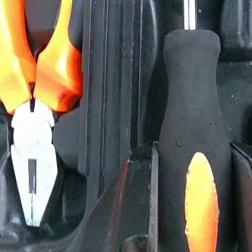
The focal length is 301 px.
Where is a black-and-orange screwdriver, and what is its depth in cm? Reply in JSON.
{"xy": [191, 180], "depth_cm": 7.6}
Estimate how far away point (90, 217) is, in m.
0.06
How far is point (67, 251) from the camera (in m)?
0.11
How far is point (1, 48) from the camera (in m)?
0.11
